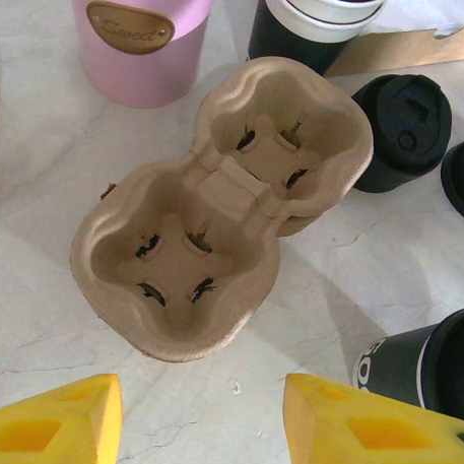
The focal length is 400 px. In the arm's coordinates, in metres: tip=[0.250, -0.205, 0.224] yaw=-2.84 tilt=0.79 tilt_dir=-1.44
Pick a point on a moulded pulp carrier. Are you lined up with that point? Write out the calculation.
Moulded pulp carrier: pixel (215, 213)
Where the gripper would land, going straight down: (153, 384)
Error right in the image ≈ 0.031 m
Error up in the image ≈ 0.099 m
Image right, in the arm's axes = (cos(yaw), sin(yaw)) = (cos(-2.84), sin(-2.84)) = (-0.955, -0.297)
Image up, in the arm's axes = (-sin(yaw), cos(yaw)) = (0.297, -0.955)
Move = error right · image right + error up · image up = 0.031 · (-0.955, -0.297) + 0.099 · (0.297, -0.955) = (0.000, -0.104) m
Target = tip + move = (0.250, -0.205) + (0.000, -0.104) = (0.250, -0.309) m
Length of the move = √(0.000² + (-0.104)²) = 0.104 m
Lined up (within 0.02 m)? 0.104 ≥ 0.02, so no
